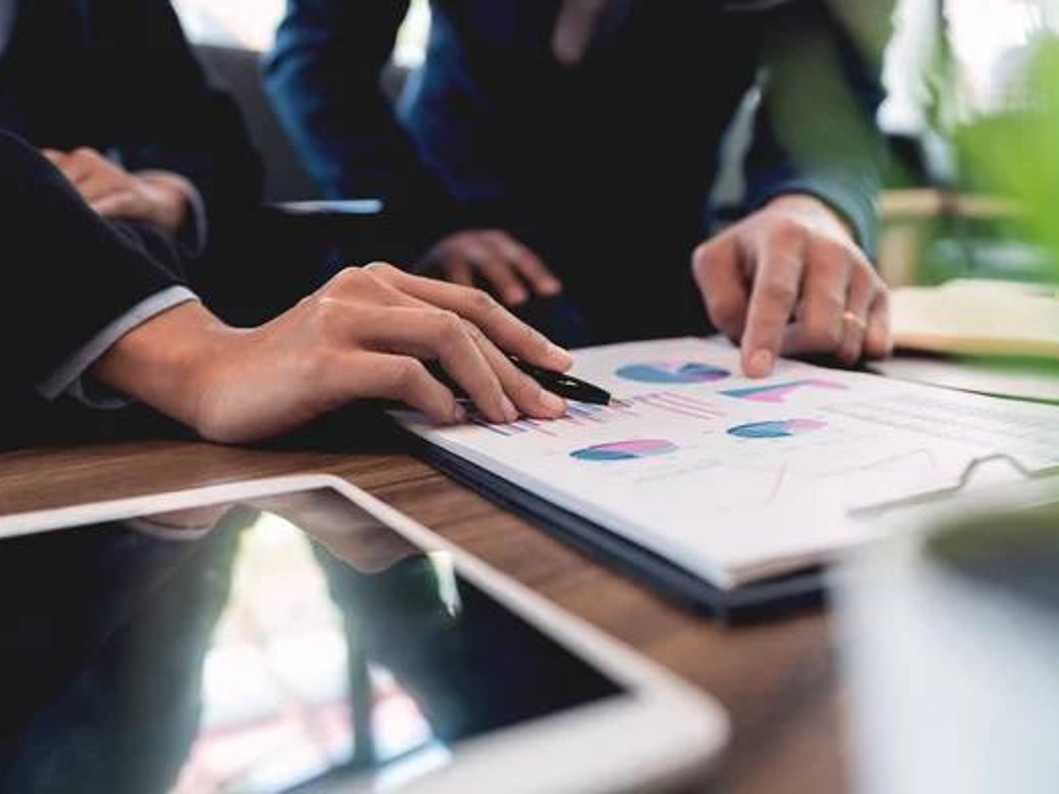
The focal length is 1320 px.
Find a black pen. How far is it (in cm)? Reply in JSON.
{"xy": [545, 381], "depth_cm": 70.2}
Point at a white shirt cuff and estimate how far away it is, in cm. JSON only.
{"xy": [100, 345], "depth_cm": 70.8}
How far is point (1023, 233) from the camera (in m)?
0.370
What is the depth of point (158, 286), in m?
0.728
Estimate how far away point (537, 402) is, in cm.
67.8
